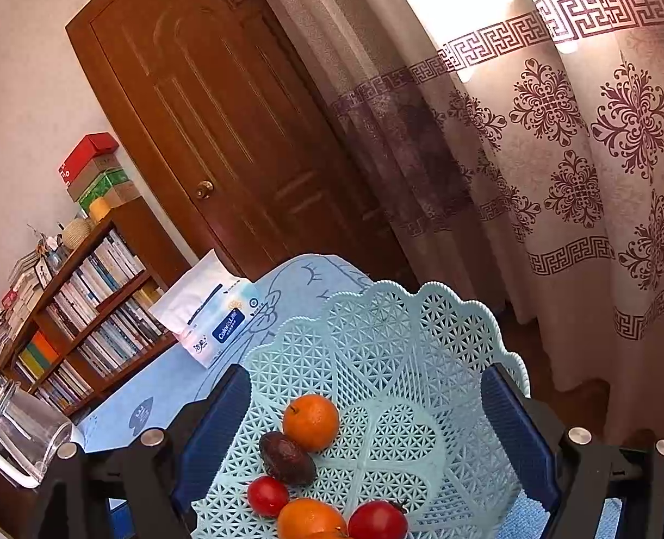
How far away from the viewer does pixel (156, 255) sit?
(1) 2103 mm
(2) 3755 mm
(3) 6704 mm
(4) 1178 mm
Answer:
(4) 1178 mm
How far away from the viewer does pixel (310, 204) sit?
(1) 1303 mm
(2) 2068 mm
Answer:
(1) 1303 mm
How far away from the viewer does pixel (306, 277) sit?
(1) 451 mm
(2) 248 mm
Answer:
(1) 451 mm
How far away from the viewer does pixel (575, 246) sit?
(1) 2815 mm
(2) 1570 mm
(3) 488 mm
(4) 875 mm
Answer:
(3) 488 mm
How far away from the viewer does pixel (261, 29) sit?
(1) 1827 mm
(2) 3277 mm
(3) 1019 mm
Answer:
(3) 1019 mm
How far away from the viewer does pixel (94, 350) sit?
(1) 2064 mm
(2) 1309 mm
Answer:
(2) 1309 mm
